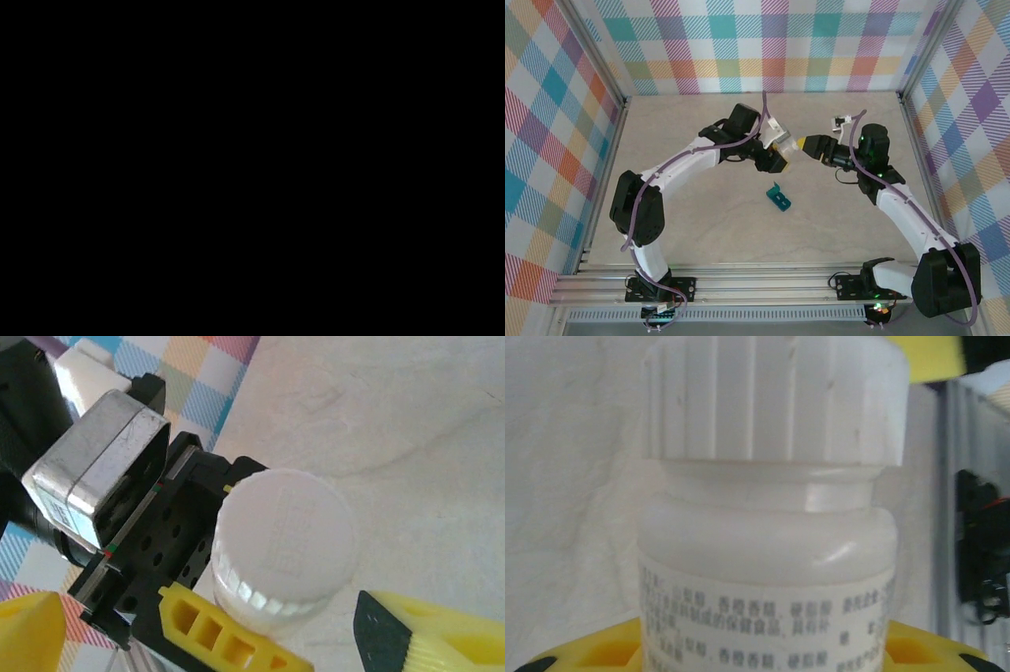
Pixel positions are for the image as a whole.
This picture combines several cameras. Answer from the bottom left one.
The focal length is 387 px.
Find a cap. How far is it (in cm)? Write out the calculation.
Location: (285, 540)
Edge pixels: (226, 497), (329, 600)
Size in the image = √((329 − 226)² + (600 − 497)²) = 146 px
Real size ≈ 4.0 cm
Depth = focal length × real size / size in the image = 387 × 4.0 / 146 = 10.6 cm
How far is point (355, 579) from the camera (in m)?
0.379
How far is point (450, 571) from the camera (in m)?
0.305
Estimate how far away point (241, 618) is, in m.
0.132
